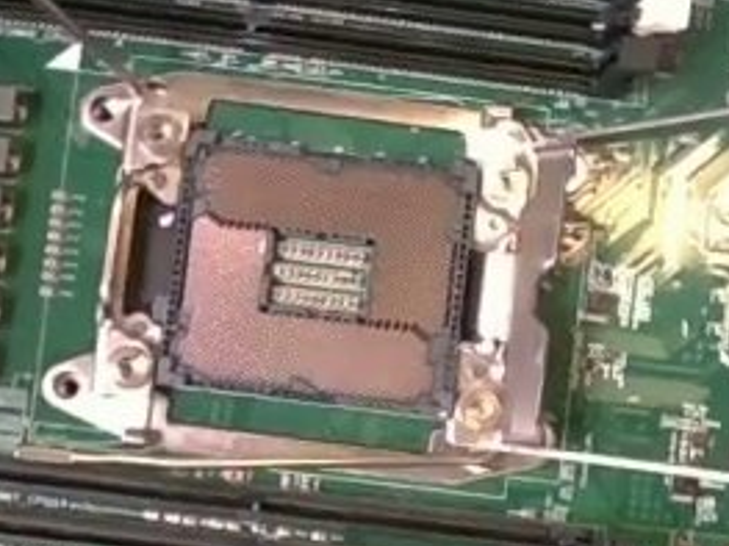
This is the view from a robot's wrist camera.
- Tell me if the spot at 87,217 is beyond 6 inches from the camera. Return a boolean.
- true
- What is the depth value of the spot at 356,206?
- The depth is 0.224 meters.
